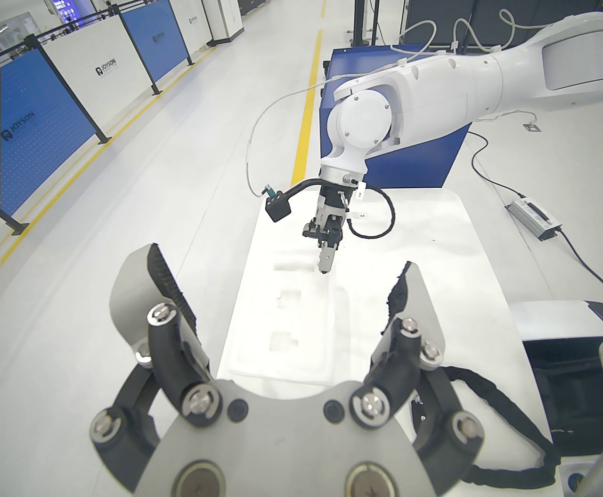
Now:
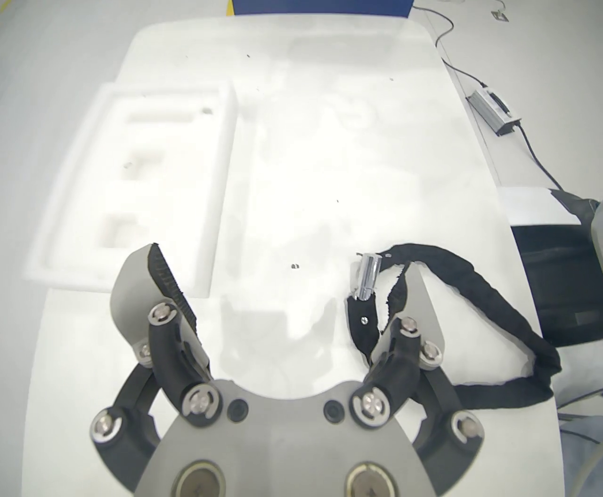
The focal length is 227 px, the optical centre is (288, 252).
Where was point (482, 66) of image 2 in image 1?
[519, 177]
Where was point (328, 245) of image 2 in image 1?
hidden
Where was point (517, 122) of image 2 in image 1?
[558, 228]
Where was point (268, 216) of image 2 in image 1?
[360, 337]
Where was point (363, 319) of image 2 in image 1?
[426, 416]
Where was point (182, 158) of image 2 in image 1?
[310, 298]
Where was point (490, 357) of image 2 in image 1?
[512, 450]
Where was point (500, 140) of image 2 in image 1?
[543, 244]
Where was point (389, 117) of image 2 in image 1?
[436, 271]
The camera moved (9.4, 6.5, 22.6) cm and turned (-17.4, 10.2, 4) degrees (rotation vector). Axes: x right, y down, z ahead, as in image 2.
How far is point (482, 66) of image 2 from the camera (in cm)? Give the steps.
Match in image 1: (519, 177)
Lens distortion: too large to triangulate
Depth ~ 127.8 cm
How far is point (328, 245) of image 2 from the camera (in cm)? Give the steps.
Match in image 1: hidden, so can't triangulate
Depth ~ 27.9 cm
